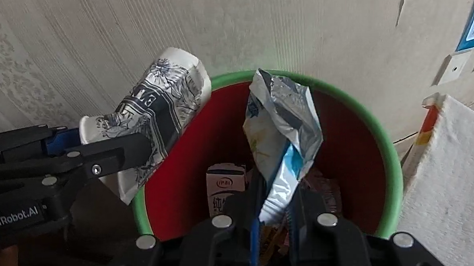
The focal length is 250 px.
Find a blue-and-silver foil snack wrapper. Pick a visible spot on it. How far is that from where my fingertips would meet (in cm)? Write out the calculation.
Where the fingertips would meet: at (275, 179), depth ≈ 12.9 cm
Blue-and-silver foil snack wrapper: at (281, 126), depth ≈ 10.6 cm
Ahead = object depth - fingertip depth = 10.6 - 12.9 = -2.3 cm
Right of the fingertips ≈ 0.2 cm
Down from the fingertips ≈ -3.0 cm
Total distance = sqrt(ahead^2 + right^2 + down^2) = sqrt((-2.3)^2 + 0.2^2 + (-3.0)^2) = 3.8 cm
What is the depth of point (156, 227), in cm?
19.8
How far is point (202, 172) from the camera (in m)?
0.327
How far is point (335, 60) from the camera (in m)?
0.311
